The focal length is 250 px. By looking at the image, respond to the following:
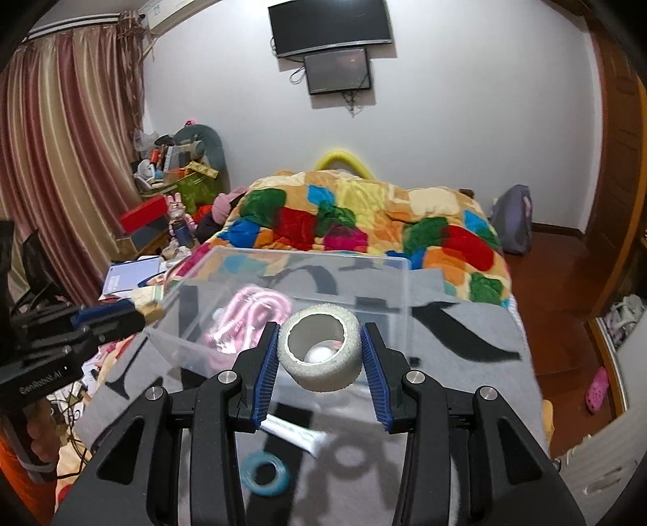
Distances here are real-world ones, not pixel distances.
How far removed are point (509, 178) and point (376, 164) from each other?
39.08 inches

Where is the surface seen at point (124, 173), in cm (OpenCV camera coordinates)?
(-145.4, -71.6, 136.8)

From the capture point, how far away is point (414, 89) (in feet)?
3.797

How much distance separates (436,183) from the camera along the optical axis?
1.508 meters

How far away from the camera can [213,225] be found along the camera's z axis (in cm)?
103.4

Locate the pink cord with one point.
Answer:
(255, 315)

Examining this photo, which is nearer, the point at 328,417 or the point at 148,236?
the point at 328,417

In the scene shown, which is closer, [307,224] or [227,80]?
[307,224]

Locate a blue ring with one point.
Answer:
(265, 474)

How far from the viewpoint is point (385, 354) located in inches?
3.55

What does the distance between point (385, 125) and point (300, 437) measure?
1.652 m

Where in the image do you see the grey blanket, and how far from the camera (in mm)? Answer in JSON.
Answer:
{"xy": [465, 364], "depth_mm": 215}

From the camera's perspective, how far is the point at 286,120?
1482 mm

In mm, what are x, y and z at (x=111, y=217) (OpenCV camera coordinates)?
(-1455, -358, 1288)

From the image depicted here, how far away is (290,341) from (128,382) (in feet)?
0.930

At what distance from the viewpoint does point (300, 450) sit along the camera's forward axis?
174mm

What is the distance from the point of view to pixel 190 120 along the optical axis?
5.089 feet

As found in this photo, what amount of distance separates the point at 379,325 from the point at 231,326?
0.169 metres

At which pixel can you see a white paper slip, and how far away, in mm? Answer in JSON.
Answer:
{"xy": [295, 435], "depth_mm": 177}

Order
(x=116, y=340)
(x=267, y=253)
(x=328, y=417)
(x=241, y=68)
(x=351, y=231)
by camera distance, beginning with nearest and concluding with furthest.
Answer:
(x=116, y=340), (x=328, y=417), (x=267, y=253), (x=351, y=231), (x=241, y=68)

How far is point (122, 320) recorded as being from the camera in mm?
129
